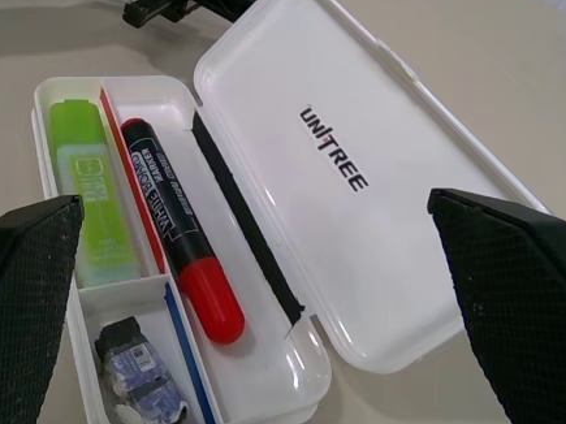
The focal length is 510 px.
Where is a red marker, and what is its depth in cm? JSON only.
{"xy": [202, 280], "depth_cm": 20.2}
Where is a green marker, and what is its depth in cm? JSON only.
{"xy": [107, 259], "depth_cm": 21.2}
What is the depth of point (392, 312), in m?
0.19
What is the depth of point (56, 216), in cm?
8.6
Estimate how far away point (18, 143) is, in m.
0.26
